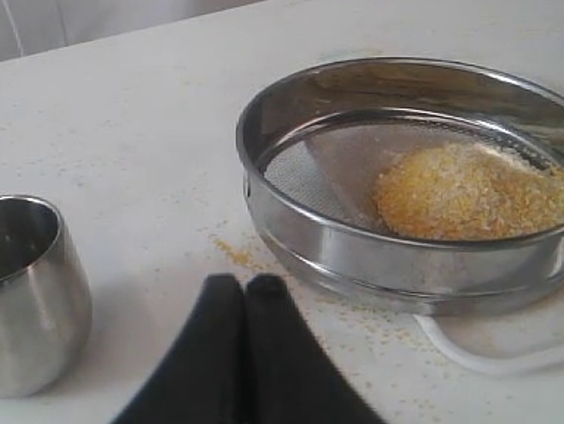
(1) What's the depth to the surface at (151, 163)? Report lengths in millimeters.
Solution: 505 millimeters
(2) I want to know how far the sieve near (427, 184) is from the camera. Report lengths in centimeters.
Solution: 45.8 centimeters
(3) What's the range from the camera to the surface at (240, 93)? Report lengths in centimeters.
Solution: 58.8 centimeters
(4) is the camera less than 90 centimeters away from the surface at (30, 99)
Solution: yes
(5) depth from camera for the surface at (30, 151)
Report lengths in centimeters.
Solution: 53.2 centimeters
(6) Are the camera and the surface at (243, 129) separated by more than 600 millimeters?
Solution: no
